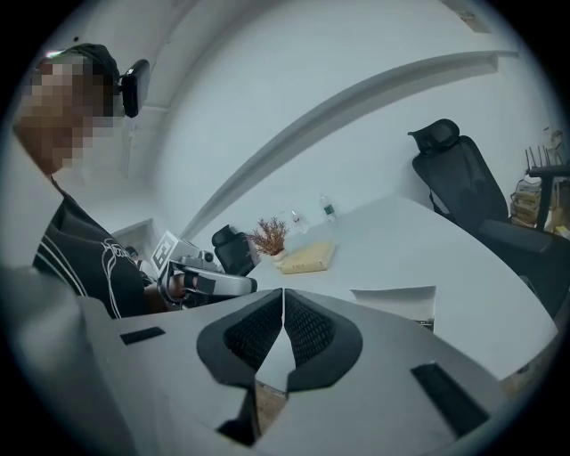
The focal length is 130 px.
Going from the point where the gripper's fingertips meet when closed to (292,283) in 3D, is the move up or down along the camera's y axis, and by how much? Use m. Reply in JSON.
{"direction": "down", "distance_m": 0.170}

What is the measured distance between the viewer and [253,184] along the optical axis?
1.197 meters

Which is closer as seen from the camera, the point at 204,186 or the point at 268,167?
the point at 268,167

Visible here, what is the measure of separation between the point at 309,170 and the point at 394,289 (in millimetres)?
942

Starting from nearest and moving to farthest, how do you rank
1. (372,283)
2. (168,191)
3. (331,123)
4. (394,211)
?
(372,283) → (394,211) → (331,123) → (168,191)

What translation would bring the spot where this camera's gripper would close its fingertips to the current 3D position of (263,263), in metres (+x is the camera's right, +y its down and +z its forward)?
(-0.141, 0.208, 0.792)

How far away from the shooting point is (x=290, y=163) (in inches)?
39.34

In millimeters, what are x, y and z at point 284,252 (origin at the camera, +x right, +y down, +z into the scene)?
(-1, 138, 667)

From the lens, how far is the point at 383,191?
804 millimetres

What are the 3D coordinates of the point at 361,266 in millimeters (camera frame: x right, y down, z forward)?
(234, 128, 371)

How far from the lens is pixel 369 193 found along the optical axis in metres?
0.851

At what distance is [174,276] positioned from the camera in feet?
0.545

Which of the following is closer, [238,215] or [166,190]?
[238,215]

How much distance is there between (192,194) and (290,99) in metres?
1.426

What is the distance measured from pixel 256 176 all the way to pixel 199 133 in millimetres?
787

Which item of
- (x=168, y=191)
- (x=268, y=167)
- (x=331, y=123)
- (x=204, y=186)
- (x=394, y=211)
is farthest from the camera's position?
(x=168, y=191)

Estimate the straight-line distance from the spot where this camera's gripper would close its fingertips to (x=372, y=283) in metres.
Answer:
0.305

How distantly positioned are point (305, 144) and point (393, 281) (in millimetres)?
985

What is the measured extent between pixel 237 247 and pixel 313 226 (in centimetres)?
87.1

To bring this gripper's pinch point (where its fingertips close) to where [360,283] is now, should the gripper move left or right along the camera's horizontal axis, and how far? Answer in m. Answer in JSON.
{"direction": "right", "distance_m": 0.207}

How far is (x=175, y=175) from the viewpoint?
1466 millimetres

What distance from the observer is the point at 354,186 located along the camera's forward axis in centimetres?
87.8

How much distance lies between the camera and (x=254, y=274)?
0.778 metres

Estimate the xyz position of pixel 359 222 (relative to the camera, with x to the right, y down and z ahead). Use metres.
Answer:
(0.408, -0.016, 0.682)

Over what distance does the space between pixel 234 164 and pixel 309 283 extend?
1.060m

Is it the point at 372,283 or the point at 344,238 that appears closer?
the point at 372,283

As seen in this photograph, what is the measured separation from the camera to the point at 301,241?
91.0 cm
